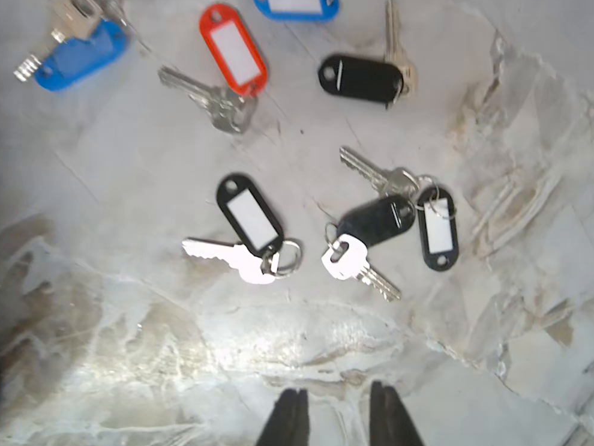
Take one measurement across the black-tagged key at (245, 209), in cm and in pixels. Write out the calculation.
Real size ≈ 4.7 cm
Opposite edges: (225, 177), (273, 252)
Apparent size = √((273 − 225)² + (252 − 177)²) = 89 px
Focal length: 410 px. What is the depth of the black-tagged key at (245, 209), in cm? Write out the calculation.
Depth = focal length × real size ÷ apparent size = 410 × 4.7 ÷ 89 = 21.7 cm
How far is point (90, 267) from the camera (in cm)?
21.8
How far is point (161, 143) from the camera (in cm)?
21.9
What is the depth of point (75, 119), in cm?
21.1
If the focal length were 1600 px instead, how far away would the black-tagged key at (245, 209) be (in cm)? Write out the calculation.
Depth = focal length × real size ÷ apparent size = 1600 × 4.7 ÷ 89 = 84.5 cm
